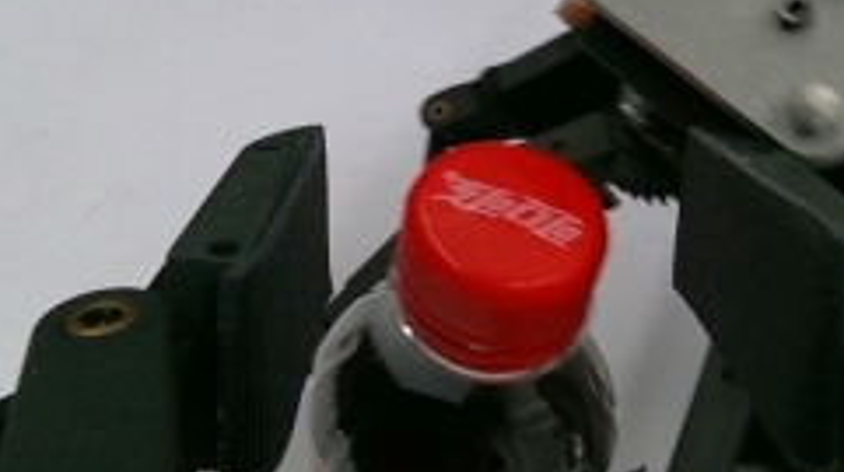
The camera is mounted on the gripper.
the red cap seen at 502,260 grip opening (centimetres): 2.9
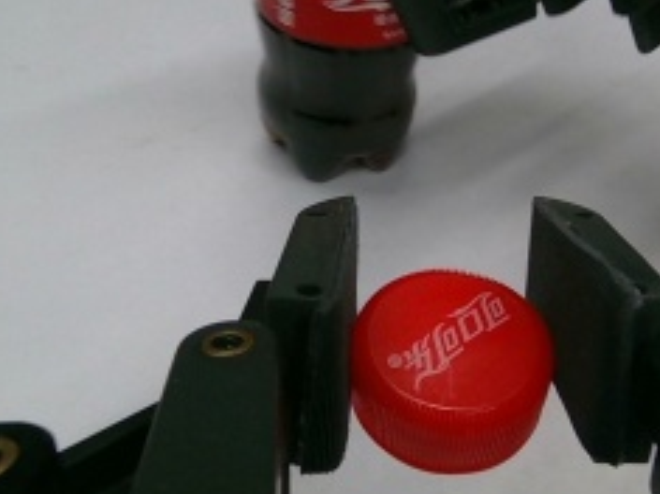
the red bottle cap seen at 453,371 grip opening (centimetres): 2.9
